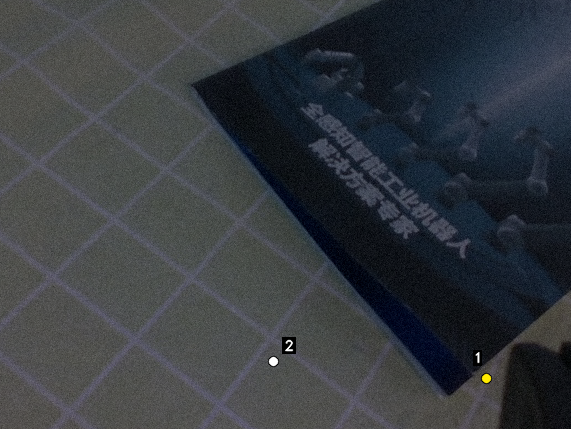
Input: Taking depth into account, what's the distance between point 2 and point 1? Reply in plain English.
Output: The distance is about 10.7 centimetres.
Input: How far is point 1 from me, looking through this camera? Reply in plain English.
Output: The depth is 33.4 centimetres.
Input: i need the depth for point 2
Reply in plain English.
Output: 31.9 centimetres or so.
